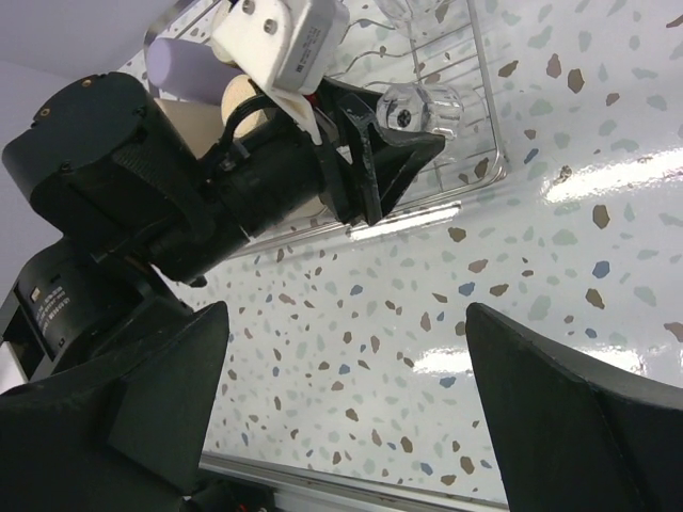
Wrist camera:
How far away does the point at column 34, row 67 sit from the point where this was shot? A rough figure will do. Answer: I'd estimate 77 centimetres.
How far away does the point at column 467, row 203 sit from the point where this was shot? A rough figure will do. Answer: I'd estimate 42 centimetres.
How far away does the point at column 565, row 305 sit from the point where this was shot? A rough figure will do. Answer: I'd estimate 38 centimetres.
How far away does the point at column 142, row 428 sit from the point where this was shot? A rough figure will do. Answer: I'd estimate 9 centimetres.
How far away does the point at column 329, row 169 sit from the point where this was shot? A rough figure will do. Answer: I'd estimate 24 centimetres.
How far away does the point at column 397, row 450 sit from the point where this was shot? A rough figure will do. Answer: I'd estimate 49 centimetres.
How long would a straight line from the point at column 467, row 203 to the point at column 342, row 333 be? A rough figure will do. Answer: 22 centimetres
